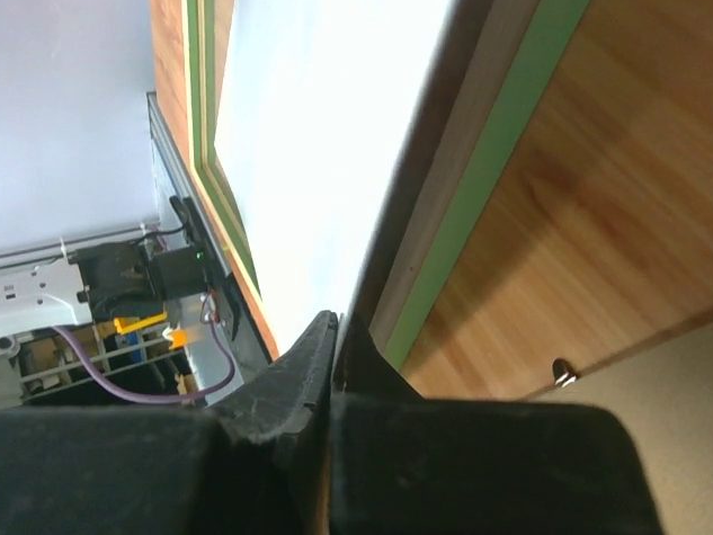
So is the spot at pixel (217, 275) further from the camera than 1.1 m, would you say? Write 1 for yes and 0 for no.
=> 0
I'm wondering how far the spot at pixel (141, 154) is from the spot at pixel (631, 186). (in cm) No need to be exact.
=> Approx. 83 cm
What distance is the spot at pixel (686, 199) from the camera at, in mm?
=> Approx. 119 mm
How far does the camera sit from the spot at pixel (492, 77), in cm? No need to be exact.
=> Approx. 14 cm
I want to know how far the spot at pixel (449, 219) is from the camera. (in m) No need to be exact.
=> Approx. 0.19 m
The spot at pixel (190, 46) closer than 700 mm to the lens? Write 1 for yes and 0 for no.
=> 1
